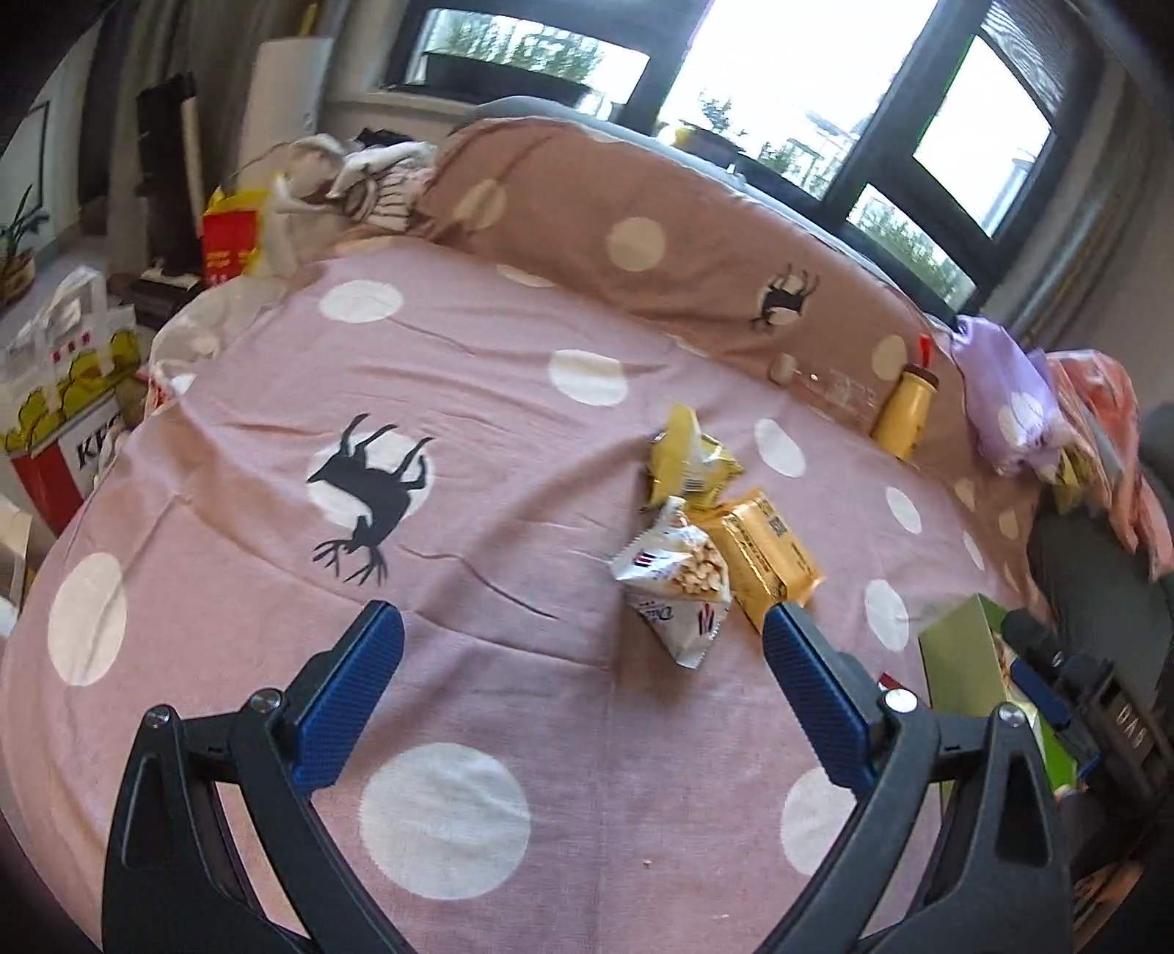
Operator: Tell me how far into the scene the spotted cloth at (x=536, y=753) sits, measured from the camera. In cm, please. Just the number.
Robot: 16.4
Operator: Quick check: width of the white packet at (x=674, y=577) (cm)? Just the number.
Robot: 5.2
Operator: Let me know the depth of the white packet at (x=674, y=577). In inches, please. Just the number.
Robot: 8.0
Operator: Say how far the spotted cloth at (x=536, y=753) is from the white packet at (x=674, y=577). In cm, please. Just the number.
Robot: 10.2
